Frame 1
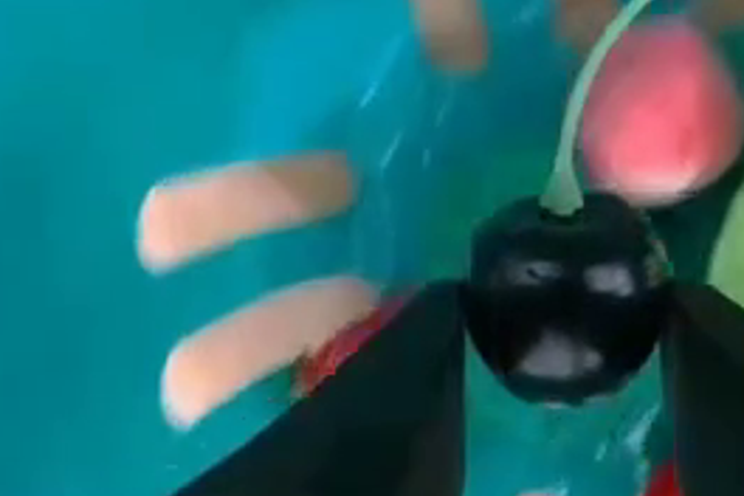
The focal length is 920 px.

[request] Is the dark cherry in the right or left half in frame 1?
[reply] right
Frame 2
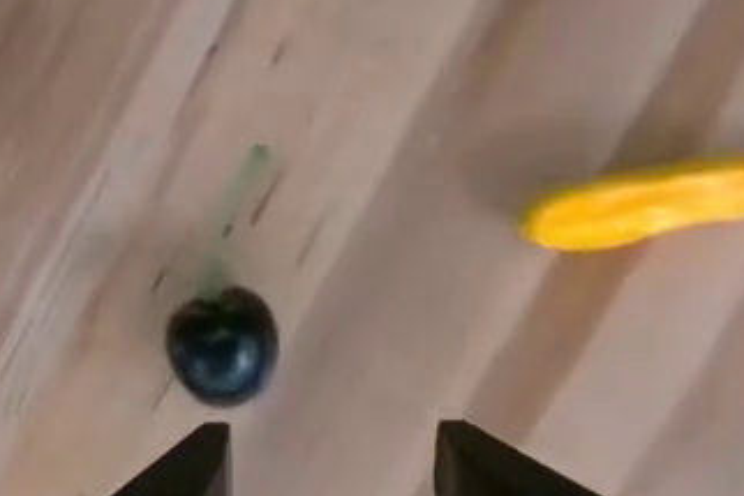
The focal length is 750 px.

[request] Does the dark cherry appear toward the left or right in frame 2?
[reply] left
